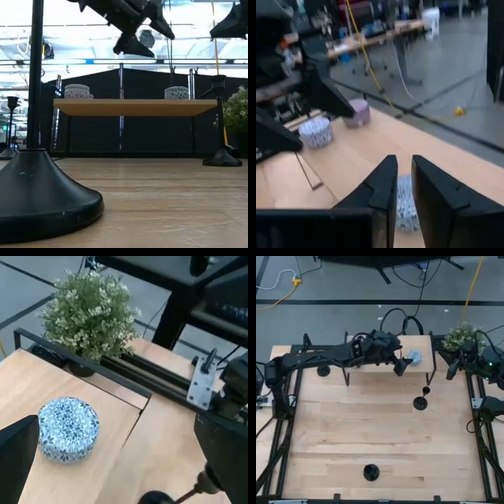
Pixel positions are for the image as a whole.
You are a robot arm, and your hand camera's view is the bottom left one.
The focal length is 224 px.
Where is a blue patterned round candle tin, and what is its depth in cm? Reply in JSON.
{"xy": [68, 427], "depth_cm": 20.8}
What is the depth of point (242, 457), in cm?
7.7
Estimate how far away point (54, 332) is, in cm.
39.6
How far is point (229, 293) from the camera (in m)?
0.160
